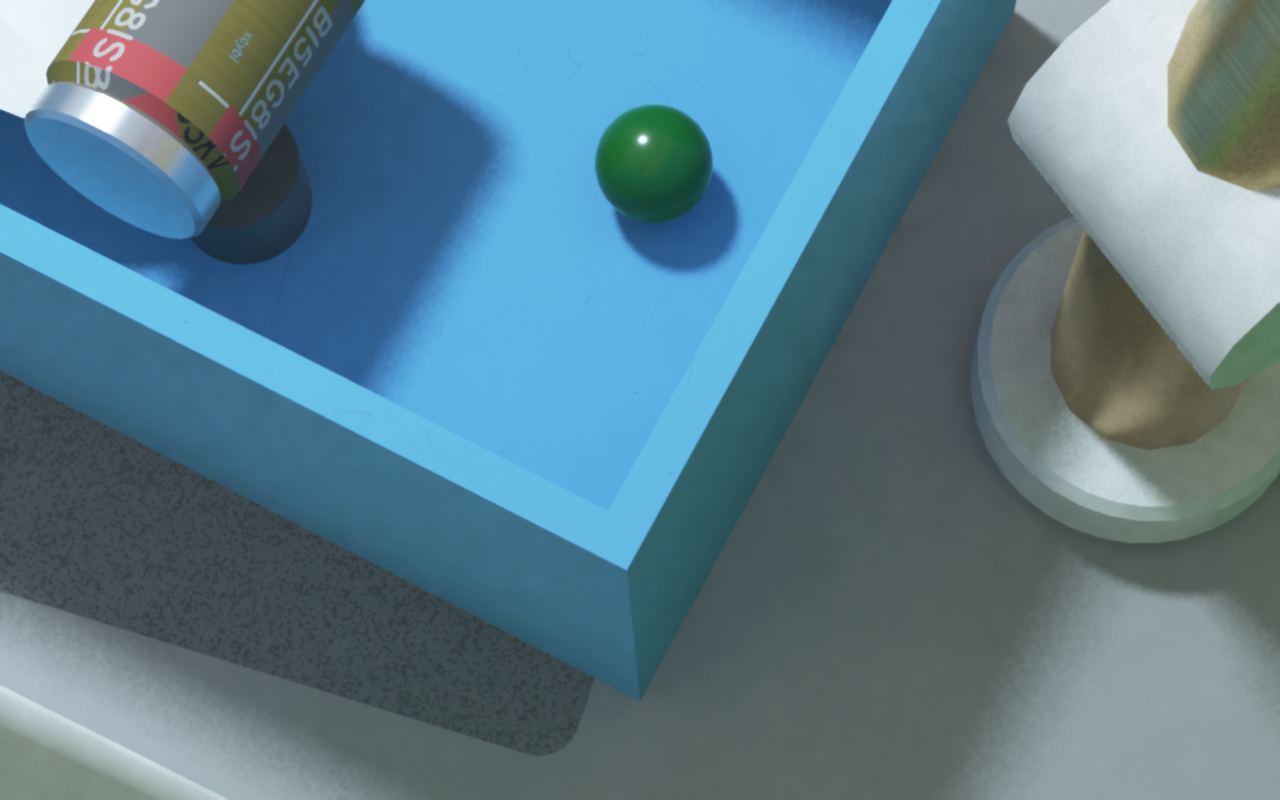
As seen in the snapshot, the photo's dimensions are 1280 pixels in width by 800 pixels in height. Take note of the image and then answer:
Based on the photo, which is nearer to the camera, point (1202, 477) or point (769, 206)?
point (1202, 477)

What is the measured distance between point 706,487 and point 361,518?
0.12 m

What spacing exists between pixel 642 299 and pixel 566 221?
0.04m

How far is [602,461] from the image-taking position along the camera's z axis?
1009mm

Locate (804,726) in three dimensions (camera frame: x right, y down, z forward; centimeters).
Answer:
(5.7, 11.3, 97.9)

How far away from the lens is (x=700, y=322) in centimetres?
102.5

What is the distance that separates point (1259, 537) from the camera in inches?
39.27

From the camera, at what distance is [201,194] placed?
3.043ft

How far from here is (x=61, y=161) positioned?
3.115 feet

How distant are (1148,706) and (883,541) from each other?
0.354ft

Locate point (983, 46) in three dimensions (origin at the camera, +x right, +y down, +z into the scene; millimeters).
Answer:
(125, -129, 1030)

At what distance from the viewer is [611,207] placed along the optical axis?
104.1cm

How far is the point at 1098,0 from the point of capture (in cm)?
106.7

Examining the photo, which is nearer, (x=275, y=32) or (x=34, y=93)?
(x=275, y=32)

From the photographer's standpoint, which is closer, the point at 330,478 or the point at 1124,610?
the point at 330,478

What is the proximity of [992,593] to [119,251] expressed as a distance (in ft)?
1.12

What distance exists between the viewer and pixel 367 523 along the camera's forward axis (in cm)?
94.6

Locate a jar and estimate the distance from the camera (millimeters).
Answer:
(177,100), 914 millimeters
